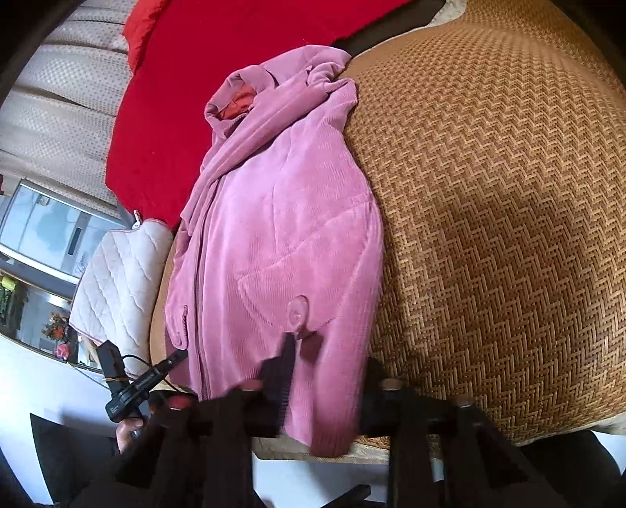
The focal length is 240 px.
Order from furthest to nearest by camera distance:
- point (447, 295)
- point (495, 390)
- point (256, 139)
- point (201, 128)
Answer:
point (201, 128) → point (256, 139) → point (447, 295) → point (495, 390)

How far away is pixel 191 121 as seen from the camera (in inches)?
19.06

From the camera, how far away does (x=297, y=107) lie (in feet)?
0.779

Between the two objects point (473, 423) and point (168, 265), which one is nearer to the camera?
point (473, 423)

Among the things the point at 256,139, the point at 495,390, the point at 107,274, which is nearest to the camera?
the point at 495,390

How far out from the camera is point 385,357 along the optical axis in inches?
4.98

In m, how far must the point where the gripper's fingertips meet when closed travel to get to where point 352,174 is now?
0.112

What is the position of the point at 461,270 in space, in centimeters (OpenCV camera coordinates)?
(7.7, -0.1, 11.1)

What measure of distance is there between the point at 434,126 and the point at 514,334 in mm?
154

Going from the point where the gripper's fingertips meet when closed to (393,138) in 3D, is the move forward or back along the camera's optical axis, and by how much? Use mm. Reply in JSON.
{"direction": "forward", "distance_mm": 38}

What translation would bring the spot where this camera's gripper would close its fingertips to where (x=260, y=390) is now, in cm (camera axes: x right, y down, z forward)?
(-2.2, 0.8, -4.7)

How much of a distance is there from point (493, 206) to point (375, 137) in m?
0.118

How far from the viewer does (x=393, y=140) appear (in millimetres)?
166

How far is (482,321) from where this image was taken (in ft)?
0.314

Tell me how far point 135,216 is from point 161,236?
0.340 m

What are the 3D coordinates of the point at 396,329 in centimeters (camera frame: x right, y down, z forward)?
(4.5, 3.2, 12.7)

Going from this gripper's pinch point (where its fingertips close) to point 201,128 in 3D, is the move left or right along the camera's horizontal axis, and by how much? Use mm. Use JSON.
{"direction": "left", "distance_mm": 296}

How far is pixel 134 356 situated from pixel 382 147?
774 millimetres

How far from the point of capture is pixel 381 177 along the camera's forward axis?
16.5 centimetres

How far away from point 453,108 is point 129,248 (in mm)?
1124

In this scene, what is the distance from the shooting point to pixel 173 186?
674 millimetres

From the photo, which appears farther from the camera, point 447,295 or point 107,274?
point 107,274

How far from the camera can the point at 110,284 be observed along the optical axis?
75.7 cm

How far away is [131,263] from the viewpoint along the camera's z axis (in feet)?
2.284

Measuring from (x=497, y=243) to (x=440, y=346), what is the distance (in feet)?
0.202

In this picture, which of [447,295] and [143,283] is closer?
[447,295]

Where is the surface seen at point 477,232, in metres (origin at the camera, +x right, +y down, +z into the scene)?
(0.088, -0.021, 0.108)
